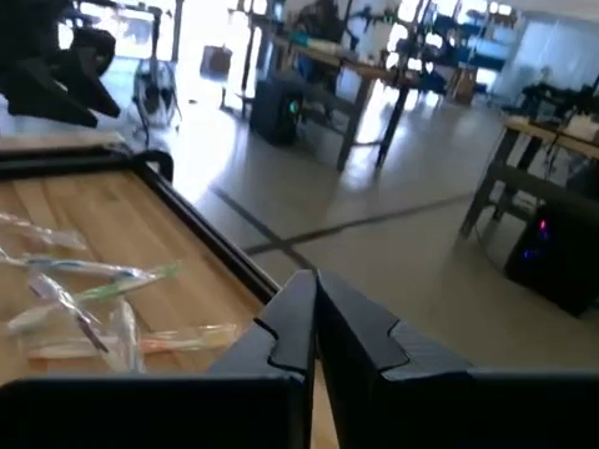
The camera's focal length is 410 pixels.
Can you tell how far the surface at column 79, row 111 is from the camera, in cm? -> 38 centimetres
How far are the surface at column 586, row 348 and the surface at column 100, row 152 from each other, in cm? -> 236 centimetres
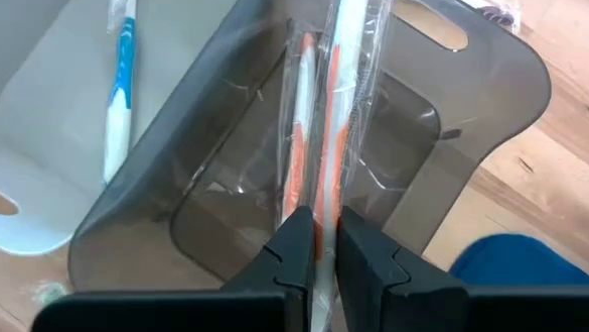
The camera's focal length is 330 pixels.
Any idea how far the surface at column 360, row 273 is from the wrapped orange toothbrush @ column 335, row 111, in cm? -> 5 centimetres
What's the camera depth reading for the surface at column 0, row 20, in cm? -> 20 centimetres
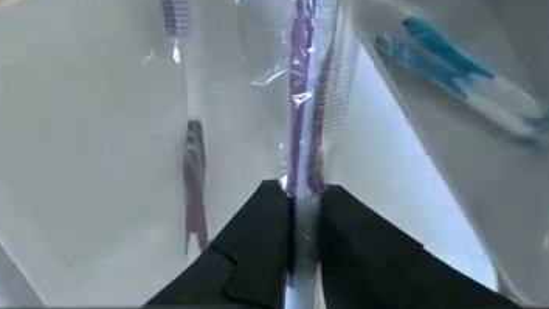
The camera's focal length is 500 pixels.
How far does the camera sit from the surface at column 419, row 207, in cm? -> 20 centimetres
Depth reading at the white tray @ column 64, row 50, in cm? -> 20 centimetres
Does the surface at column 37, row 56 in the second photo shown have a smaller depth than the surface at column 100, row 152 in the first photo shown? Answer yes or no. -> yes
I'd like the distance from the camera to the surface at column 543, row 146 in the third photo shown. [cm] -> 29 centimetres
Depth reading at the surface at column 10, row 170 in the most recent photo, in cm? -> 20 centimetres
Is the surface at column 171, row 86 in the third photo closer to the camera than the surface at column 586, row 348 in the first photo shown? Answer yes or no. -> yes
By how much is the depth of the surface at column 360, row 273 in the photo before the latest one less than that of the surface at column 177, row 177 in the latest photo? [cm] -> 15 centimetres
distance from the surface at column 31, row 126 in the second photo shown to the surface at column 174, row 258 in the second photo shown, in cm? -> 13 centimetres
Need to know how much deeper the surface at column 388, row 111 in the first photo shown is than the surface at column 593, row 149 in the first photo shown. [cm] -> 207 centimetres
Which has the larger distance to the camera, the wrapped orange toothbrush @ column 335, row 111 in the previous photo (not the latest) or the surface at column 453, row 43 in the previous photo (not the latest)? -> the surface at column 453, row 43 in the previous photo (not the latest)
